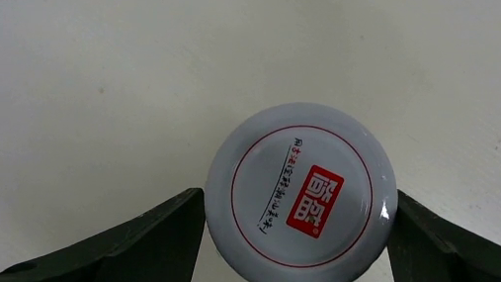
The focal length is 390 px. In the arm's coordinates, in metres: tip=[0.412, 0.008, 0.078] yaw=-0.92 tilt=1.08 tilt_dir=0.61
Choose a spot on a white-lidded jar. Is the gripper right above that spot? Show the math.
White-lidded jar: at (302, 199)
Going straight down, the gripper lands at: (291, 197)
Offset right in the picture ≈ 0.003 m
Offset up in the picture ≈ -0.003 m
Picture right, in the arm's axes = (cos(yaw), sin(yaw)) = (cos(-0.92), sin(-0.92)) = (0.606, -0.796)
Picture up, in the arm's axes = (-sin(yaw), cos(yaw)) = (0.796, 0.606)
Move = offset right × picture right + offset up × picture up = 0.003 × (0.606, -0.796) + (-0.003) × (0.796, 0.606) = (-0.001, -0.004) m
New position = tip + move = (0.412, 0.008) + (-0.001, -0.004) = (0.411, 0.004) m
Distance to move = √((-0.001)² + (-0.004)²) = 0.004 m
Lined up (within 0.02 m)? 0.004 < 0.02, so yes
